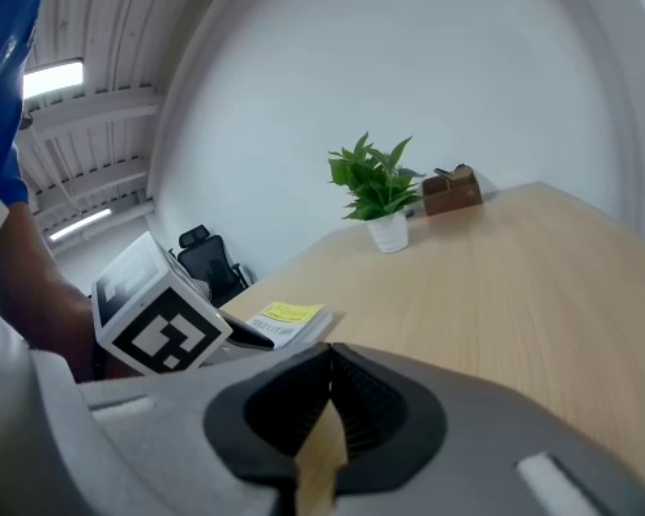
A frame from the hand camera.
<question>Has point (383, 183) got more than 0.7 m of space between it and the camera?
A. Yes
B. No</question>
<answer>B.</answer>
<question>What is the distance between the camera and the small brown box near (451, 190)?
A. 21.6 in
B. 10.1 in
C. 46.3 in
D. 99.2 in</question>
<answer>A.</answer>
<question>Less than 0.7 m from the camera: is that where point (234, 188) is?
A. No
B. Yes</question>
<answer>A.</answer>
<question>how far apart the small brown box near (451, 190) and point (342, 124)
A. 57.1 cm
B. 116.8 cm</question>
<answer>A.</answer>
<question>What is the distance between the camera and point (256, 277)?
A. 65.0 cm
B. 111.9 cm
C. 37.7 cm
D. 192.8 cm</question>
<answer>D.</answer>
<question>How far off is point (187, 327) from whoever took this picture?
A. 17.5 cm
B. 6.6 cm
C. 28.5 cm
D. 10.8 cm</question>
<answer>D.</answer>
